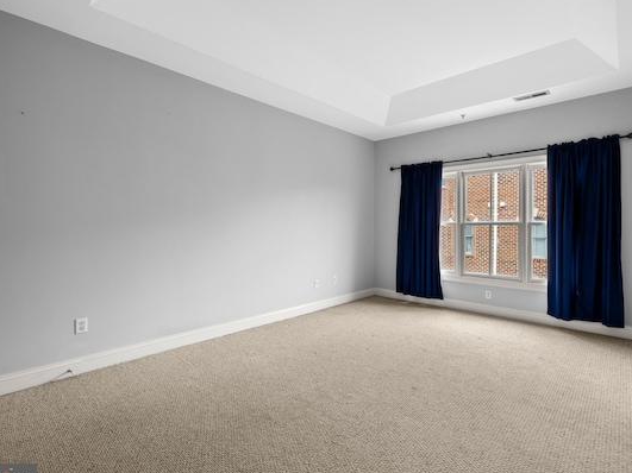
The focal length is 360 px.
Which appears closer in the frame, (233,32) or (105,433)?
(105,433)

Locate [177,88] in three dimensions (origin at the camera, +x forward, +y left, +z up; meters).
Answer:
(3.53, 1.31, 1.42)

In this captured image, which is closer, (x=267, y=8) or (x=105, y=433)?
(x=105, y=433)

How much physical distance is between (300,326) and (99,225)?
7.48 feet

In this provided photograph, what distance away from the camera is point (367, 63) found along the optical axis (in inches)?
153

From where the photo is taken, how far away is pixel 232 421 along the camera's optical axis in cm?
218

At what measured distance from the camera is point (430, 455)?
180 centimetres

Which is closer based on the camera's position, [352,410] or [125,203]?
[352,410]

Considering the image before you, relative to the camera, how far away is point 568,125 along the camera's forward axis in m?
3.97

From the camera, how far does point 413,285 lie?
5.31 m

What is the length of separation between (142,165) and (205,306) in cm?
148

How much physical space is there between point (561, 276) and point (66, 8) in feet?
16.8

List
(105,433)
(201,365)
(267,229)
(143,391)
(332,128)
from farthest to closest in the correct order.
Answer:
(332,128)
(267,229)
(201,365)
(143,391)
(105,433)

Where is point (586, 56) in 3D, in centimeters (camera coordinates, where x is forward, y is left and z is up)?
(318, -249, 166)

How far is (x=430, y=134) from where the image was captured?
205 inches

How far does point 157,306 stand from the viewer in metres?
3.41

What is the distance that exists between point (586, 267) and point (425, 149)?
2.58 m

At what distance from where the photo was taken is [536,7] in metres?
2.77

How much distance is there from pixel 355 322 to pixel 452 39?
317 centimetres

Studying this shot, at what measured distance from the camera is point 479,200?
4.84 metres

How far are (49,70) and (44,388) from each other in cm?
234

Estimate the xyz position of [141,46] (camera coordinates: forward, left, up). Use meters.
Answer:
(3.07, 1.44, 1.57)

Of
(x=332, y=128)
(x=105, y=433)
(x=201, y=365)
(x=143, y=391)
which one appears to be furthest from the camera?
(x=332, y=128)
